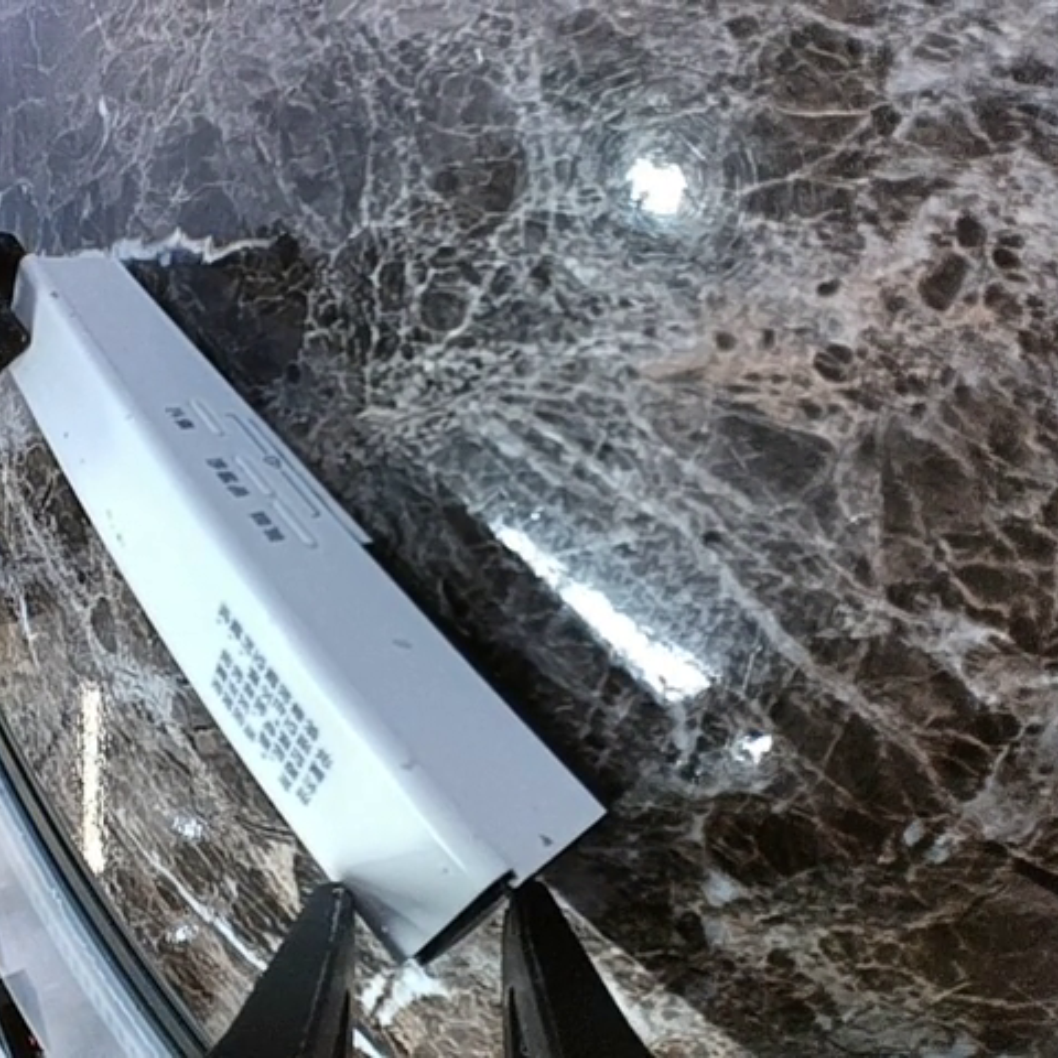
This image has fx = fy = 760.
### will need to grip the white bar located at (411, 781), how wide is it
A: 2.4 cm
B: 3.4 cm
B

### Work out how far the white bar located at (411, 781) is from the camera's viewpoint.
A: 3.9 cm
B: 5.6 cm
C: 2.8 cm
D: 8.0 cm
D

